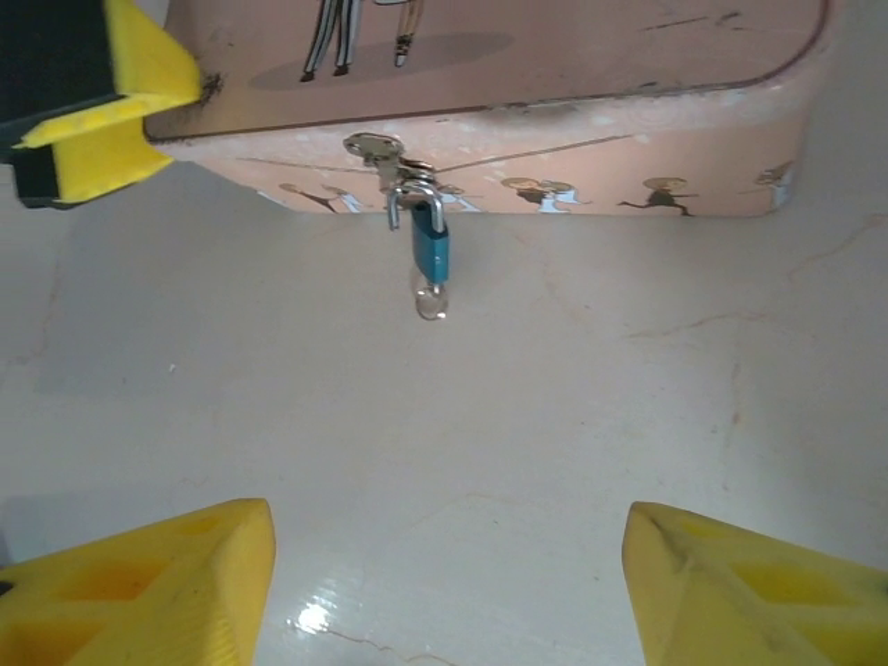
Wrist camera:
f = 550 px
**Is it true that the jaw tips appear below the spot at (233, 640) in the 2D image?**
no

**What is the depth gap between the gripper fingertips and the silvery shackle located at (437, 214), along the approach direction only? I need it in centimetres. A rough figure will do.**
14

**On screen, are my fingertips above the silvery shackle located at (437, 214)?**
no

